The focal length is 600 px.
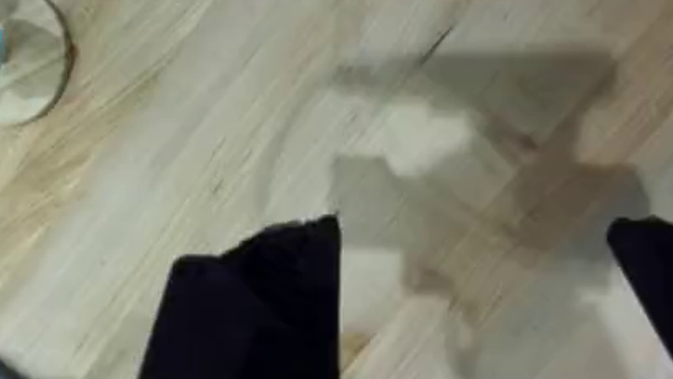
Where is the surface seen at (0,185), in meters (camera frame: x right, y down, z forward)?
(-0.247, -0.003, 0.442)

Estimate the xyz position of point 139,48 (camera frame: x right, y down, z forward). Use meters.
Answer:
(-0.138, -0.098, 0.418)

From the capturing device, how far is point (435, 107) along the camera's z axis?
0.38 meters

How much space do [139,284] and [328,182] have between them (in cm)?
15.5

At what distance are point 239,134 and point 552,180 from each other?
206 mm

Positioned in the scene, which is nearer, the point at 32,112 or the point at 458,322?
the point at 458,322

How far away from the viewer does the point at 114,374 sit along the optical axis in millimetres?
432

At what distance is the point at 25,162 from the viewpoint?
43.8cm

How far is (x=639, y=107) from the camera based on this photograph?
36.1 cm

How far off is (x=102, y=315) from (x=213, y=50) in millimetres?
205

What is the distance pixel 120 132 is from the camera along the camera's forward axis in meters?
0.42

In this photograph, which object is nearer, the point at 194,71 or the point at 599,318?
the point at 599,318

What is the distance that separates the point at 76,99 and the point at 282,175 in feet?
0.53

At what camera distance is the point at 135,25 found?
0.42 m

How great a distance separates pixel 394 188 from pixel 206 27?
0.17 m

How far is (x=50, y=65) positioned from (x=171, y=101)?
92mm

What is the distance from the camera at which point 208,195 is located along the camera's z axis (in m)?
0.41

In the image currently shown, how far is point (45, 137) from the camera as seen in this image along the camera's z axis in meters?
0.43

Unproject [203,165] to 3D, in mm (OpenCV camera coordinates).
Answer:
(-92, -16, 413)

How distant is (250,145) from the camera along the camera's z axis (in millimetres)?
407

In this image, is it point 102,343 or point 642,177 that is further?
point 102,343
